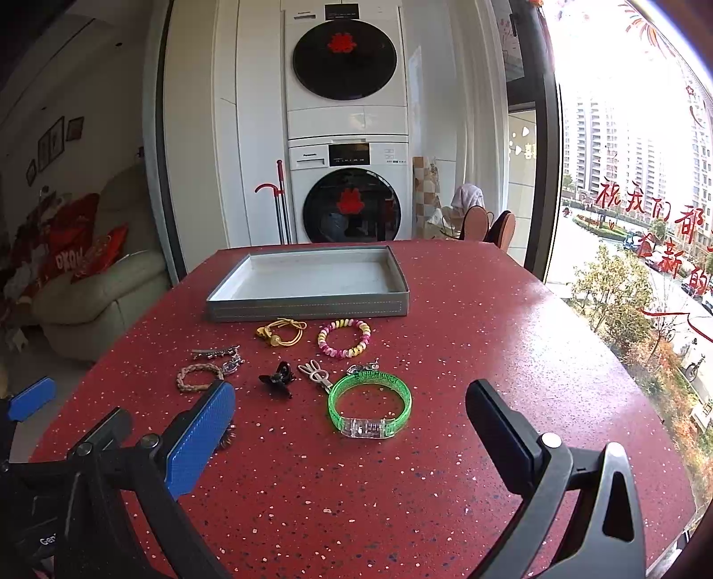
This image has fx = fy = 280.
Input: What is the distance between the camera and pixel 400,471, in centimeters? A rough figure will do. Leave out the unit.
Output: 18
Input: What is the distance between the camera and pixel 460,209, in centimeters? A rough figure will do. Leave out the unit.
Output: 108
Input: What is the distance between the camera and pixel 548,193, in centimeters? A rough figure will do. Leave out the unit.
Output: 78
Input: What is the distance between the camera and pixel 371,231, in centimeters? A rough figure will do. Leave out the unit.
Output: 139
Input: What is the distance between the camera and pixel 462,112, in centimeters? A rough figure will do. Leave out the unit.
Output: 102
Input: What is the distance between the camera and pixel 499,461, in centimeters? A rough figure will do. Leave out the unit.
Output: 7
